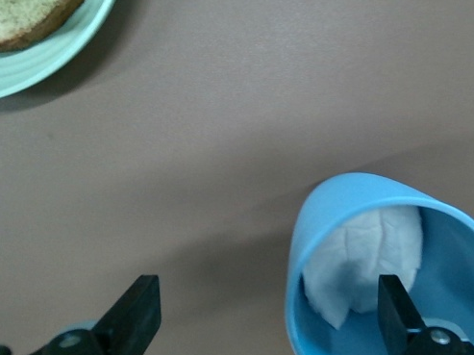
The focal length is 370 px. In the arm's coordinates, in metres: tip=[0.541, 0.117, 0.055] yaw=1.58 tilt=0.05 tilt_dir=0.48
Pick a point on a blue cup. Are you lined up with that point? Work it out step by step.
Blue cup: pixel (461, 283)
Where the gripper would land: (274, 229)
Gap right in the picture ≈ 0.082 m
Gap up in the picture ≈ 0.000 m
Picture right, in the arm's axes = (cos(yaw), sin(yaw)) = (cos(1.58), sin(1.58)) = (-0.009, 1.000)
Picture up, in the arm's axes = (-sin(yaw), cos(yaw)) = (-1.000, -0.009)
Move = gap right × picture right + gap up × picture up = 0.082 × (-0.009, 1.000) + 0.000 × (-1.000, -0.009) = (-0.001, 0.082) m
Target = tip + move = (0.541, 0.117) + (-0.001, 0.082) = (0.540, 0.199) m
Length of the move = √((-0.001)² + 0.082²) = 0.082 m
Lined up (within 0.02 m)? 0.082 ≥ 0.02, so no
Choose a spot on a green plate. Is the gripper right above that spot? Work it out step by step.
Green plate: pixel (12, 71)
Where the gripper would land: (274, 229)
Gap right in the picture ≈ -0.142 m
Gap up in the picture ≈ 0.098 m
Picture right, in the arm's axes = (cos(yaw), sin(yaw)) = (cos(1.58), sin(1.58)) = (-0.009, 1.000)
Picture up, in the arm's axes = (-sin(yaw), cos(yaw)) = (-1.000, -0.009)
Move = gap right × picture right + gap up × picture up = -0.142 × (-0.009, 1.000) + 0.098 × (-1.000, -0.009) = (-0.097, -0.143) m
Target = tip + move = (0.541, 0.117) + (-0.097, -0.143) = (0.444, -0.026) m
Length of the move = √((-0.097)² + (-0.143)²) = 0.173 m
Lined up (within 0.02 m)? 0.173 ≥ 0.02, so no
